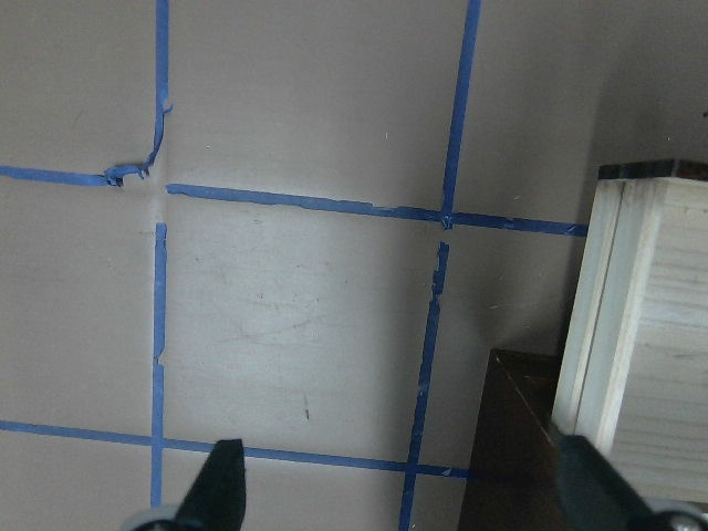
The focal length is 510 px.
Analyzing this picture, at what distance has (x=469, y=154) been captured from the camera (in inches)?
16.48

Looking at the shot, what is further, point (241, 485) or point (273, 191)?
point (273, 191)

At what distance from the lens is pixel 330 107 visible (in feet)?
1.356

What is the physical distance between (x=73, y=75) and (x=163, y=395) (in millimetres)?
283

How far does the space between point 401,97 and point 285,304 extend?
19.9 cm

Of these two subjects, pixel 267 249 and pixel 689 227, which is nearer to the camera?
pixel 689 227

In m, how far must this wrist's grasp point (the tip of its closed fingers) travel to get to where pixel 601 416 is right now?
0.172

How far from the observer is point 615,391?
0.275m

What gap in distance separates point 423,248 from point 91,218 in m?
0.284

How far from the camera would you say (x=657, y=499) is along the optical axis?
339 millimetres

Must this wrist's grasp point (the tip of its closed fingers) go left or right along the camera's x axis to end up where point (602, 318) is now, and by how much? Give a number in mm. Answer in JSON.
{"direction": "right", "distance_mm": 127}

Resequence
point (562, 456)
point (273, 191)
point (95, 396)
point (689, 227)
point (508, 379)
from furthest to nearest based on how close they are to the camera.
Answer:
point (95, 396) → point (273, 191) → point (508, 379) → point (689, 227) → point (562, 456)

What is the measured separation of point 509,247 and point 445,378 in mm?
131

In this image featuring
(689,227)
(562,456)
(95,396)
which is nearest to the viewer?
(562,456)

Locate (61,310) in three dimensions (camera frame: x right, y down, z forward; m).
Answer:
(-0.263, 0.038, 0.456)

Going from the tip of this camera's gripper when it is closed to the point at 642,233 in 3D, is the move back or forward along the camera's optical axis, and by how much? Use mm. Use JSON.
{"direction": "forward", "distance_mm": 104}

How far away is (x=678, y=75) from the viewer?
1.317ft

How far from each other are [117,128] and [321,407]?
297mm

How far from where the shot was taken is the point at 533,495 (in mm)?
329

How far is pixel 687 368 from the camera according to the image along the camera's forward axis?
1.069 feet

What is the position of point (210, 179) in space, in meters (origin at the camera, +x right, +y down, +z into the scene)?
(-0.122, -0.073, 0.428)

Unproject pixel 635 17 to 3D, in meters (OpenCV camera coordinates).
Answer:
(0.214, -0.193, 0.393)

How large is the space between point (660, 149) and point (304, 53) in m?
0.296

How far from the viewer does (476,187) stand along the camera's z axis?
424 millimetres

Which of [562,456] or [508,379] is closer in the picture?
[562,456]

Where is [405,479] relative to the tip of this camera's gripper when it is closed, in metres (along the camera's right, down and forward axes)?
(0.034, 0.144, 0.326)

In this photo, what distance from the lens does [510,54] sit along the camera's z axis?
1.316ft
